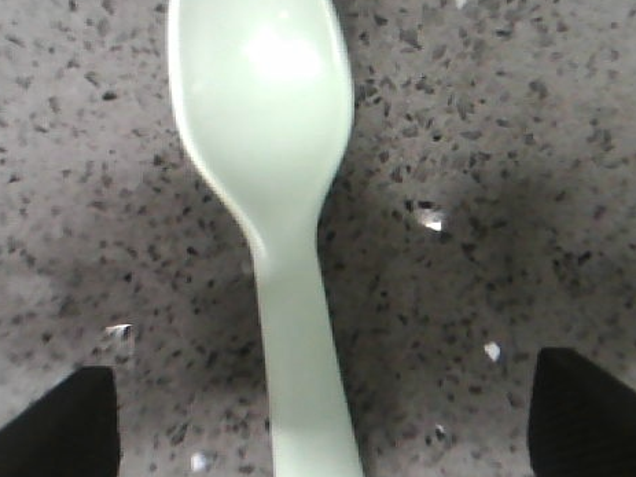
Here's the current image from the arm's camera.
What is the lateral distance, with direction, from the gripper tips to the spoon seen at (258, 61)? left by 0.4 in
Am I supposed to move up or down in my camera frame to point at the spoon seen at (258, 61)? up
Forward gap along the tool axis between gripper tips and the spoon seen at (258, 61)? 0.9 in
